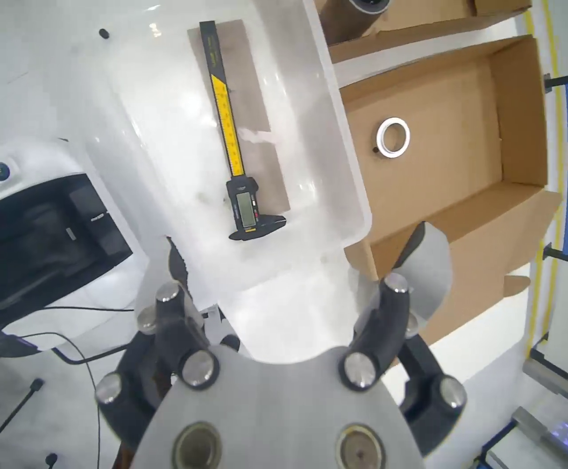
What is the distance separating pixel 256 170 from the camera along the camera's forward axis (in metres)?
0.255

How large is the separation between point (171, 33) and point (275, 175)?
181 millimetres

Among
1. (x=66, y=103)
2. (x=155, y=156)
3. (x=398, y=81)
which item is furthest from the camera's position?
(x=398, y=81)

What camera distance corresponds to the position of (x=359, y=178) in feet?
0.607

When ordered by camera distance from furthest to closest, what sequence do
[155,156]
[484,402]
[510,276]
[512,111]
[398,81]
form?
[484,402] > [510,276] > [512,111] > [398,81] > [155,156]

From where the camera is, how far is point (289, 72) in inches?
8.79

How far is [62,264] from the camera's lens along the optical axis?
2.078 feet

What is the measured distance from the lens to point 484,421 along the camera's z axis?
2.294 metres

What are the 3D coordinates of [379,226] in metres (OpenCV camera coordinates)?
(0.140, 0.002, 0.311)

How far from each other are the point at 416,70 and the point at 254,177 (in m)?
0.226

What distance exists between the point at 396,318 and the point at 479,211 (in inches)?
13.43

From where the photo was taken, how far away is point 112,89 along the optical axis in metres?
0.202

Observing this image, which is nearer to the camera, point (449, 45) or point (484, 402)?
point (449, 45)

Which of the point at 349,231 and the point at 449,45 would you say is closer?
the point at 349,231

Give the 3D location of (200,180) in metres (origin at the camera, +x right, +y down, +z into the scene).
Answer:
(-0.097, -0.052, 0.245)

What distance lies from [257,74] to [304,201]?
0.155 m

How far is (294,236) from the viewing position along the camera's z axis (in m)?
0.288

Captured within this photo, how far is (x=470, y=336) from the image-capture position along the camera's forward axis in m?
0.435

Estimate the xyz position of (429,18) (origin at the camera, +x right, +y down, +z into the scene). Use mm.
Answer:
(188, -268, 250)

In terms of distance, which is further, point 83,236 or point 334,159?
point 83,236

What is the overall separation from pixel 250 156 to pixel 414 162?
23.1cm

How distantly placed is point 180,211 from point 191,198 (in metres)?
0.021

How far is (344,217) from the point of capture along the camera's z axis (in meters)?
0.225
